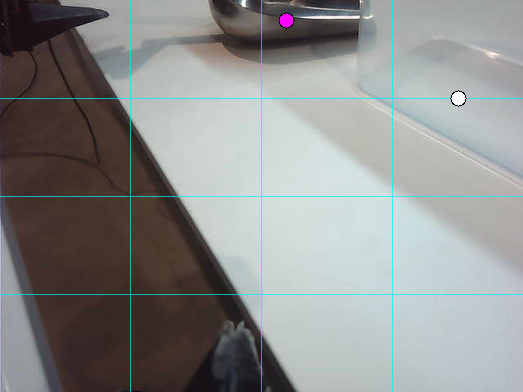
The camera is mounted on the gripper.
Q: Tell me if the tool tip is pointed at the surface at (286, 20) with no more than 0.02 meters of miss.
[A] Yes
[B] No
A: B
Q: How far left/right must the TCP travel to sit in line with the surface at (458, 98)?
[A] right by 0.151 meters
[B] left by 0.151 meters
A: A
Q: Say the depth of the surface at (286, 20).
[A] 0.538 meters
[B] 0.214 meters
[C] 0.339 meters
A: C
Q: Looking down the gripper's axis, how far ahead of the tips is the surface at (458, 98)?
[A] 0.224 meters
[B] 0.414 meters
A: A
